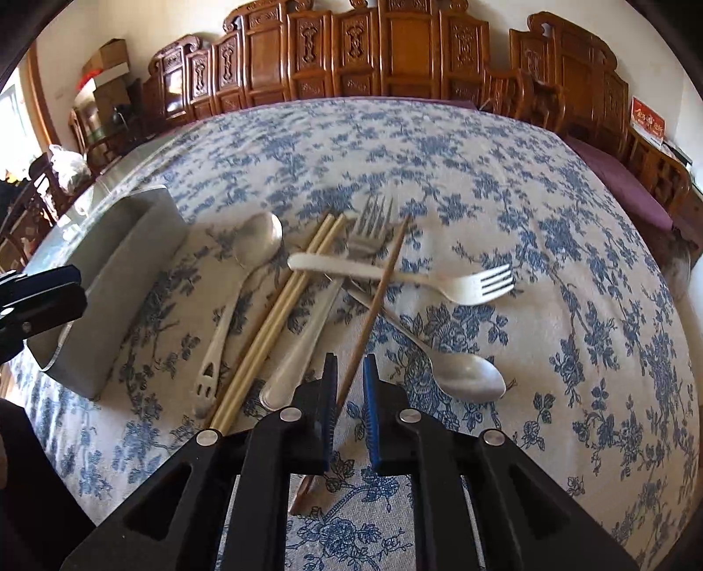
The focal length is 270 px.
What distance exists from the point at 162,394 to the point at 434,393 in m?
0.169

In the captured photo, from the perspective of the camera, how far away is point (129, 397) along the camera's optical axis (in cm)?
13.6

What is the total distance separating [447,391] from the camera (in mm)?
130

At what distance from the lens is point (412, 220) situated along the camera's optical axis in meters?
0.217

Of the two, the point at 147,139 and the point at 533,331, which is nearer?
the point at 533,331

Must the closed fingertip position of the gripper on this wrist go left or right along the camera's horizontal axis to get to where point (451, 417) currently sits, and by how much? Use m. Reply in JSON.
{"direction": "right", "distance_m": 0.052}

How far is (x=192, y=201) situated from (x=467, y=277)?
313 millimetres

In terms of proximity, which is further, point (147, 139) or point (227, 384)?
point (147, 139)

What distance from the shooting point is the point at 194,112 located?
45.00 inches

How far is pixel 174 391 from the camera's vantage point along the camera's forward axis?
140 mm

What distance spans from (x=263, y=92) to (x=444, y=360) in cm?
147.7

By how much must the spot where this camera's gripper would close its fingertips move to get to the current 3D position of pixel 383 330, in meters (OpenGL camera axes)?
(0.019, 0.016, -0.029)

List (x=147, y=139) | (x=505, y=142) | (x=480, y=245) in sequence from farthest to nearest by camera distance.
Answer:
(x=147, y=139), (x=505, y=142), (x=480, y=245)

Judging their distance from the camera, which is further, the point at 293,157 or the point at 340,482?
the point at 293,157

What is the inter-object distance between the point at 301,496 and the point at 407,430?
78mm

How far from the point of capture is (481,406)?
0.124 meters

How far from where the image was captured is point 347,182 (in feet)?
0.857

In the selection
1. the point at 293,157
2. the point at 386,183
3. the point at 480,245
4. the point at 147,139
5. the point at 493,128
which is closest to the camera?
the point at 480,245

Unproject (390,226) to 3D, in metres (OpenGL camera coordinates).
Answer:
(0.033, 0.057, -0.214)

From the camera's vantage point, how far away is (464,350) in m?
0.145

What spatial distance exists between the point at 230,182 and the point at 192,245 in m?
0.116

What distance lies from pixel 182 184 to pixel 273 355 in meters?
0.334

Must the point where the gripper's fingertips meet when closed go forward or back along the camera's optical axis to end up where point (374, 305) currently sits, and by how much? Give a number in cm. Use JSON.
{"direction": "forward", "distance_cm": 3.3}

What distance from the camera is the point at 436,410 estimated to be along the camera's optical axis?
127mm

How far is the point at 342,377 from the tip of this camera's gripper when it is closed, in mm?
16

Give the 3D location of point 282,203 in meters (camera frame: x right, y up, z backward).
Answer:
(-0.066, 0.091, -0.248)

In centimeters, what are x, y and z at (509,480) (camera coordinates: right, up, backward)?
(4.0, -4.7, -4.8)
